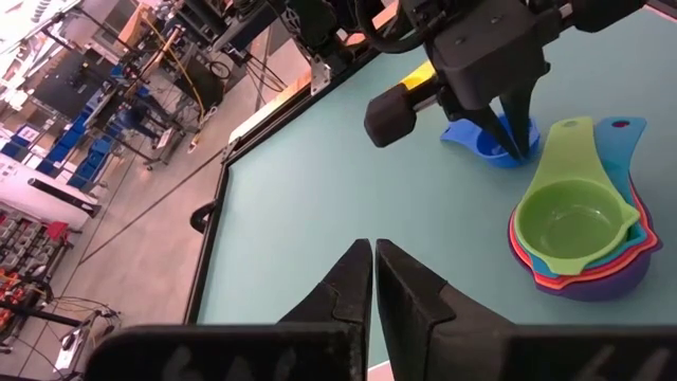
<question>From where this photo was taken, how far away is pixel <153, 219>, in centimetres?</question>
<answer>356.0</answer>
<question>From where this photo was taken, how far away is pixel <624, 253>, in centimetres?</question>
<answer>20.8</answer>
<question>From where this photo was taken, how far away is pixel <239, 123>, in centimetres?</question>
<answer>342.9</answer>
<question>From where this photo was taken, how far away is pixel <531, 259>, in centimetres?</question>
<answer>23.8</answer>
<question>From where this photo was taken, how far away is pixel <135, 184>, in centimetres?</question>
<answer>472.9</answer>
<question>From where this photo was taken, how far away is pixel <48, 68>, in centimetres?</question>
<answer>336.5</answer>
